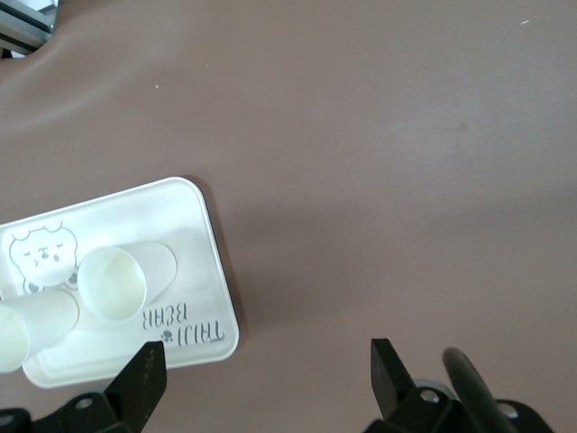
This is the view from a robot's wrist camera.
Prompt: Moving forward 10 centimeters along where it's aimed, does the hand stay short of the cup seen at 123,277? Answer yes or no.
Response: Yes.

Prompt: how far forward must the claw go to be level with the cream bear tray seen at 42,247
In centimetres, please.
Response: 28.8 centimeters.

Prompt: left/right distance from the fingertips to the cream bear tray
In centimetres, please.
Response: Left 30.8 centimeters.

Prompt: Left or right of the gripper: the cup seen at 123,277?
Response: Left.

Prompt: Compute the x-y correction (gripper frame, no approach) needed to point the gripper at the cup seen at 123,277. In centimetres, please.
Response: Left 17.7 centimeters / down 3.4 centimeters.

